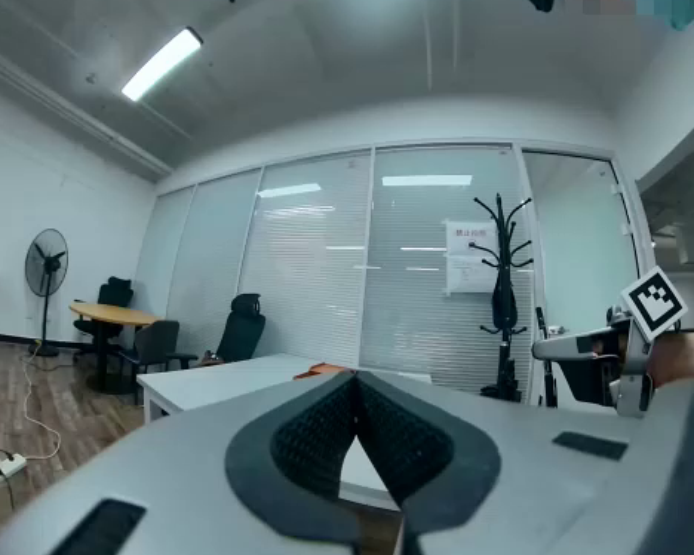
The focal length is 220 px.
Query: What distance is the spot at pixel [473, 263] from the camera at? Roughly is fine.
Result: It's roughly 4 feet from the lens.
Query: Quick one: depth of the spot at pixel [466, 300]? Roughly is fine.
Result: I'd say 4 feet.
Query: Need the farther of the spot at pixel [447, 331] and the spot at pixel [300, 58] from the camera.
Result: The spot at pixel [300, 58] is farther.
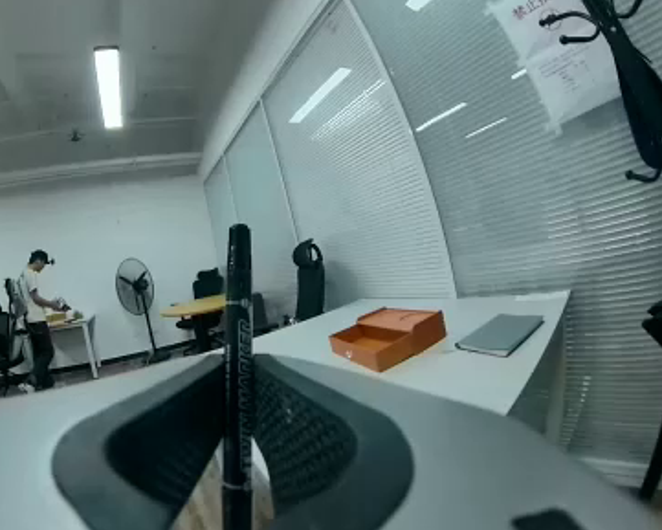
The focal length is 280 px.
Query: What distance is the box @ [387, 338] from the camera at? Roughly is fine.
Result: It's roughly 3 feet from the lens.
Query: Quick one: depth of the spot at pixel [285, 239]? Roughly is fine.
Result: I'd say 7 feet.
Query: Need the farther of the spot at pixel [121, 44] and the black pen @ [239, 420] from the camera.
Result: The spot at pixel [121, 44] is farther.
